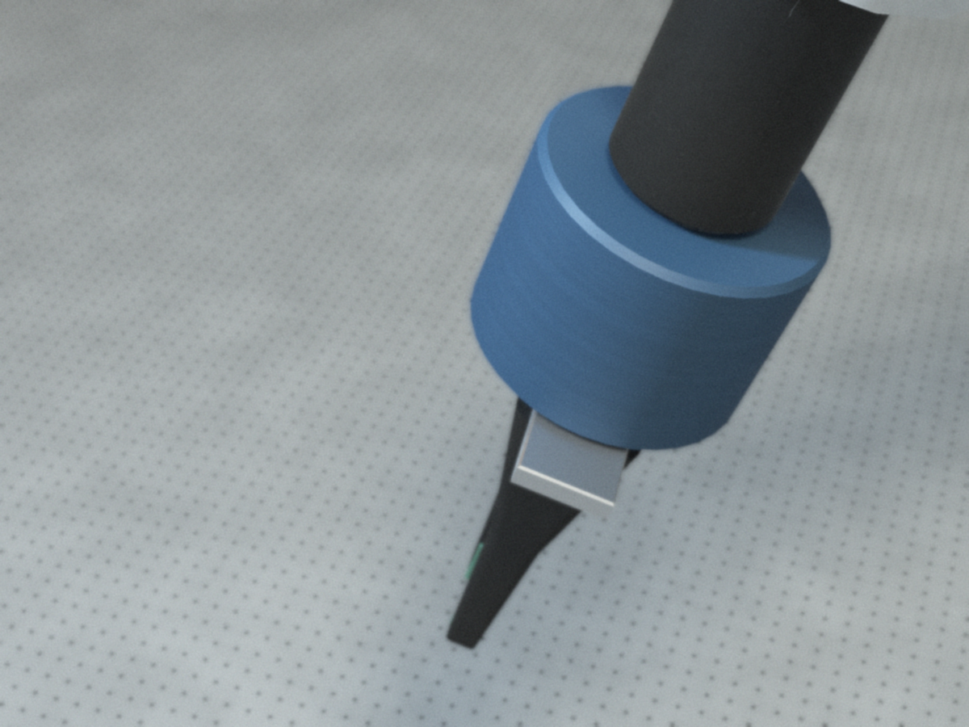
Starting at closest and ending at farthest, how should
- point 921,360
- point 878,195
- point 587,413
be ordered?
point 587,413
point 921,360
point 878,195

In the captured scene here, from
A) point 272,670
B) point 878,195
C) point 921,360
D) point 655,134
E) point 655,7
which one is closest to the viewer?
point 655,134

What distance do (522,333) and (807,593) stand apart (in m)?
0.659

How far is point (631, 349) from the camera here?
0.358 meters

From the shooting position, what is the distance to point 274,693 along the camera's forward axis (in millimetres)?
926

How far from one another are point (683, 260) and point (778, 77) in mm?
45

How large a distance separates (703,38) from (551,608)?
26.91 inches

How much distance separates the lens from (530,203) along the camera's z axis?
36.3cm

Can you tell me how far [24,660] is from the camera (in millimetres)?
947

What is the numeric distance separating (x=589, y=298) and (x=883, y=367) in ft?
2.791

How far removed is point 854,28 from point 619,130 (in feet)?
0.194

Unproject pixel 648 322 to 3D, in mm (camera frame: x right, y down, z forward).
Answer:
(35, -9, 352)

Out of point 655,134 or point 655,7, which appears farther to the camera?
point 655,7

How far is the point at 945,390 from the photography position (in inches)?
44.95

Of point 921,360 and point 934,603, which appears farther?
point 921,360

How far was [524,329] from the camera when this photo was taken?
0.371 metres

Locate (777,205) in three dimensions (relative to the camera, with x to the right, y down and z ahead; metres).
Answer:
(0.064, -0.035, 0.357)

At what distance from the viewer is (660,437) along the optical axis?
378mm

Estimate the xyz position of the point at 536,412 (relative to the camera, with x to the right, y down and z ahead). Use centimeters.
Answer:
(1.2, 1.1, 38.1)

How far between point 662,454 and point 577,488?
2.390ft

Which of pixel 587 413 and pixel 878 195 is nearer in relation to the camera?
pixel 587 413

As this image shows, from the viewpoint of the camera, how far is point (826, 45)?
1.051ft

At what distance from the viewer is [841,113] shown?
145.6 centimetres
